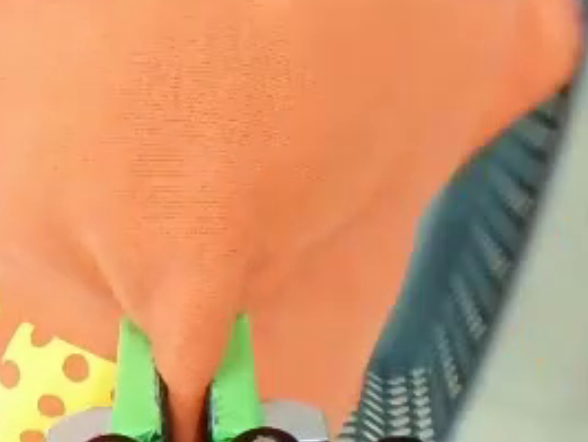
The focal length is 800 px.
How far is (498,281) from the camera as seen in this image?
0.404 m

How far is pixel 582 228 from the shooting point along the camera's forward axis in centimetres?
50.3

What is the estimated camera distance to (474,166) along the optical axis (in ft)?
1.655

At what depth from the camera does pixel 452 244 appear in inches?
19.94

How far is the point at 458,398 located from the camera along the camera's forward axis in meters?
0.410

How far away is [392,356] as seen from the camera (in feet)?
1.749

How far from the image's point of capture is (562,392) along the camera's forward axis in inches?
20.90

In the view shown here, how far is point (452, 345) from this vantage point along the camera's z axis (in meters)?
0.459
